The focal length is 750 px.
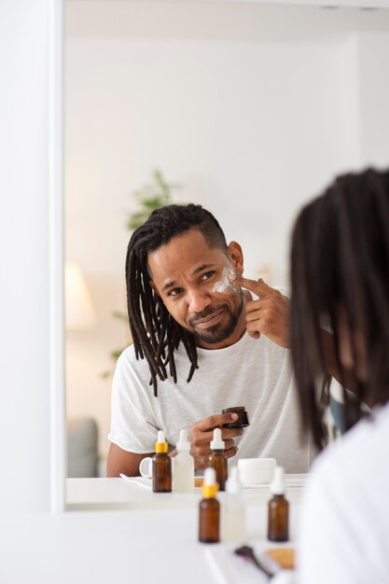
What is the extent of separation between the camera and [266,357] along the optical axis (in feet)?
4.67

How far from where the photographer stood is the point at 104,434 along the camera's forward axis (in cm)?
140

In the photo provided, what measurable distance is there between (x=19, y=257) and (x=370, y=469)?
0.86 meters

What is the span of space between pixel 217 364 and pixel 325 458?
70 centimetres

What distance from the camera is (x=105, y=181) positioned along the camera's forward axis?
143 centimetres

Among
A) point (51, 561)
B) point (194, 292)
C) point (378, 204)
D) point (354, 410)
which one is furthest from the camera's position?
point (194, 292)

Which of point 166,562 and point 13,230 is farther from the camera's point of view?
point 13,230

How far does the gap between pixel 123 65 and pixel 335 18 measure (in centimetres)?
42

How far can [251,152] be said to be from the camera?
55.9 inches

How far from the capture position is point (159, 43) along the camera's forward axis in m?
1.41

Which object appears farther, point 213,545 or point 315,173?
point 315,173

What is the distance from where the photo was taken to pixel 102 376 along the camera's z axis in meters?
1.37

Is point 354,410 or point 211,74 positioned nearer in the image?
point 354,410

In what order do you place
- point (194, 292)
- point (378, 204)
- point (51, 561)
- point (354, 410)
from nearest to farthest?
1. point (378, 204)
2. point (354, 410)
3. point (51, 561)
4. point (194, 292)

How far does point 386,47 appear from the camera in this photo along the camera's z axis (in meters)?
1.47

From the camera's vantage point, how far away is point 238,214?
55.1 inches

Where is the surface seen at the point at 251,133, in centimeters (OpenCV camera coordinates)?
(11, -30, 142)

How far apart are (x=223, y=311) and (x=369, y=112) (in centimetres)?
48

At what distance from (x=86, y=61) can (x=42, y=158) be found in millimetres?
197

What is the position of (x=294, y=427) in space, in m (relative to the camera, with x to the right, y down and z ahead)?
(0.19, 0.26, 1.41)

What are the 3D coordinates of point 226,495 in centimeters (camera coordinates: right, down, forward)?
(5, 34, 123)

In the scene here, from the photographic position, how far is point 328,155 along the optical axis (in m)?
1.41

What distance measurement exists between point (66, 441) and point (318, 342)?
66 centimetres
